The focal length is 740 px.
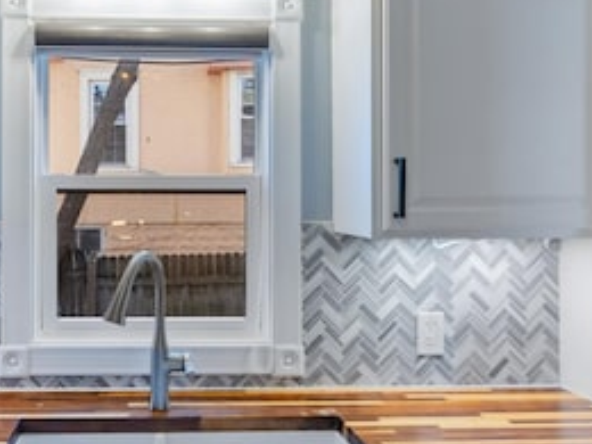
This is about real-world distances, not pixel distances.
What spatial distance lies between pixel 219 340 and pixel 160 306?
314 mm

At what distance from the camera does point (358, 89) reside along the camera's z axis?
6.30ft

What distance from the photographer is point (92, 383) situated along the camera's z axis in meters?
2.04

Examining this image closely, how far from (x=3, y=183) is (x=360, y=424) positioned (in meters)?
1.12

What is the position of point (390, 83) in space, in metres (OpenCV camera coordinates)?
(0.21, -0.33, 1.80)

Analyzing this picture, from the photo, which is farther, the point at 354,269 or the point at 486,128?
the point at 354,269

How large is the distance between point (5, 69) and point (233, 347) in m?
1.00

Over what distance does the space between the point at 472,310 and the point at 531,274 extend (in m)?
0.20

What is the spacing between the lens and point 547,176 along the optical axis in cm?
189

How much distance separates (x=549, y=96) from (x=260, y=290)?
2.91ft

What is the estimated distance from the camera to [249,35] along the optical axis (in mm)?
2075

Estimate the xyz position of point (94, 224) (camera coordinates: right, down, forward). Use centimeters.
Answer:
(-58, 1, 207)

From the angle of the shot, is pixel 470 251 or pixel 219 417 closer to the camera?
pixel 219 417

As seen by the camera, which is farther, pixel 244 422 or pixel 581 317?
pixel 581 317

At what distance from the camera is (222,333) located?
7.02 feet

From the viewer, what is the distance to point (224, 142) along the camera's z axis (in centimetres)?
214

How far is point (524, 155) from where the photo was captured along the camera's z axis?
188 cm

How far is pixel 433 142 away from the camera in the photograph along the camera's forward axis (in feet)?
6.00

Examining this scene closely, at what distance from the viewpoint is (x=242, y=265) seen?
85.3 inches

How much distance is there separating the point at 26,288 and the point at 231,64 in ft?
2.83

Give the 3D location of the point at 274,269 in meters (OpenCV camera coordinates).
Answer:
(-0.07, 0.13, 2.12)
